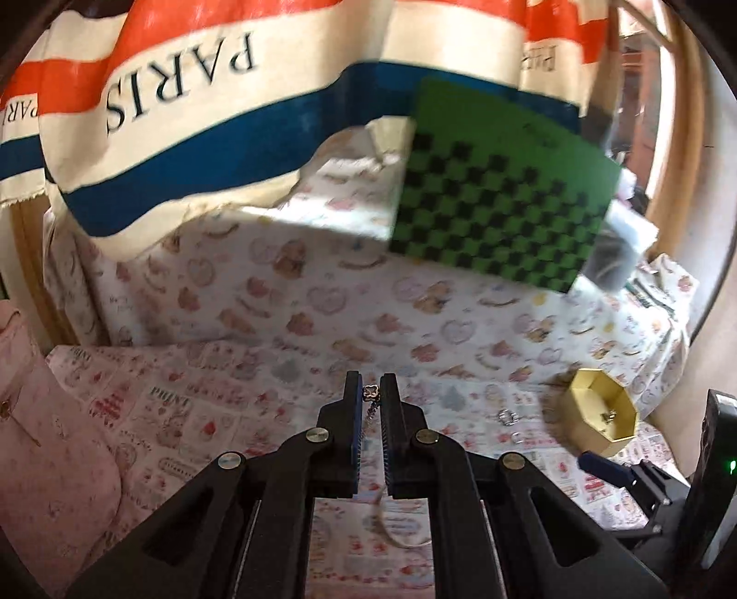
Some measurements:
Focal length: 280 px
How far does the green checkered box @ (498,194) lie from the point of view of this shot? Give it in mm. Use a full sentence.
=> The distance between the lens and the green checkered box @ (498,194) is 169mm.
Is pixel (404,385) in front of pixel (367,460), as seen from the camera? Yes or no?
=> no
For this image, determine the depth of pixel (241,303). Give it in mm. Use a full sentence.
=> The camera sees pixel (241,303) at a depth of 270mm.
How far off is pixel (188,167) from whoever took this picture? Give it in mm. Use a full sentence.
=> The range from the camera to pixel (188,167) is 161mm.
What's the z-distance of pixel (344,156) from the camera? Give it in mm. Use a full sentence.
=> The z-distance from the camera to pixel (344,156) is 168mm.
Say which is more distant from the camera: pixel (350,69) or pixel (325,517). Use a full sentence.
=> Of pixel (350,69) and pixel (325,517), the more remote from the camera is pixel (325,517).
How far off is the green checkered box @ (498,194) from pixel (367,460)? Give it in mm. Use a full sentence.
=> As the crow flies, pixel (367,460) to the green checkered box @ (498,194) is 226mm.
